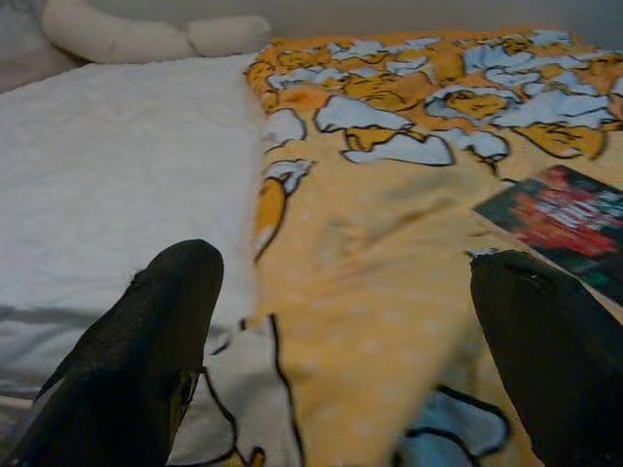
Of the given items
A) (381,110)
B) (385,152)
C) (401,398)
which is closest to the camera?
(401,398)

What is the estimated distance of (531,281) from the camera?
76mm

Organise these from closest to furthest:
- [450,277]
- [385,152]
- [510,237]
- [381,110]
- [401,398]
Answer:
[401,398]
[450,277]
[510,237]
[385,152]
[381,110]

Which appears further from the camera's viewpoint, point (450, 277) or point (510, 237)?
point (510, 237)

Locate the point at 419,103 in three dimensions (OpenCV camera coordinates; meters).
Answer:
(0.189, -0.235, 0.701)

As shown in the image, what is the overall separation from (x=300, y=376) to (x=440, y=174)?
0.888 feet

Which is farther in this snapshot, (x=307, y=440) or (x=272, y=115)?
(x=272, y=115)

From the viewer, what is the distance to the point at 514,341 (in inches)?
3.28

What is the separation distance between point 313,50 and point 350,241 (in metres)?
0.984

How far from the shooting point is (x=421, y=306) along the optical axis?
11.44 inches

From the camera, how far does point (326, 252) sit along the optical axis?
34.7 centimetres

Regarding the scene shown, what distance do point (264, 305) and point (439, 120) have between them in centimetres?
46.9

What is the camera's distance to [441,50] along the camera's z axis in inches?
41.71

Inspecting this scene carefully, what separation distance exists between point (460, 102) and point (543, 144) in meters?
0.230

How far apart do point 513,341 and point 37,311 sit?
17.61 inches

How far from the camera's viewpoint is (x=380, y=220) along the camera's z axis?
0.372 meters

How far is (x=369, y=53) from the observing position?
42.80 inches

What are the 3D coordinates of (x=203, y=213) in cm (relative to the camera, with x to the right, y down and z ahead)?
(-13.7, -2.9, 50.5)

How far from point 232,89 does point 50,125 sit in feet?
1.326

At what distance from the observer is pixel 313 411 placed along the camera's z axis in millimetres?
268

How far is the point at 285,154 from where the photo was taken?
48.8cm

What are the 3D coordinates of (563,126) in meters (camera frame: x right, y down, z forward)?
(0.359, -0.158, 0.565)
